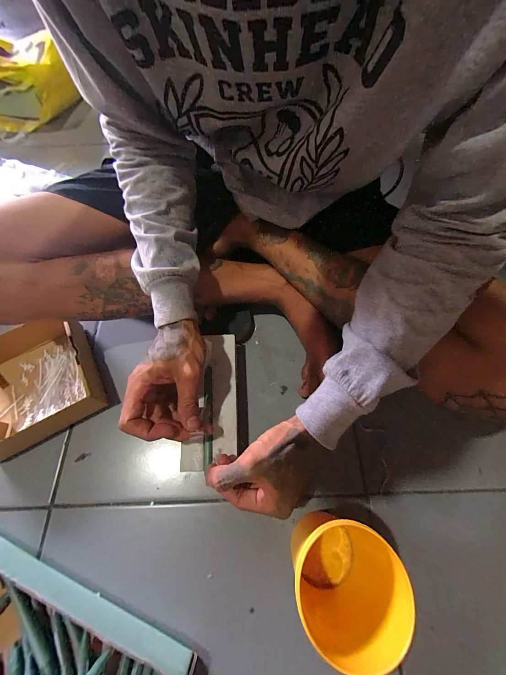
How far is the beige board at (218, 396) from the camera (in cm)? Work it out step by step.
Edge pixels: (207, 336), (207, 465)
Physical size ≈ 17.6 cm
Apparent size = 465 − 336 = 129 px
Focal length ≈ 260 px
Depth = focal length × physical size ÷ apparent size = 260 × 17.6 ÷ 129 = 35.5 cm
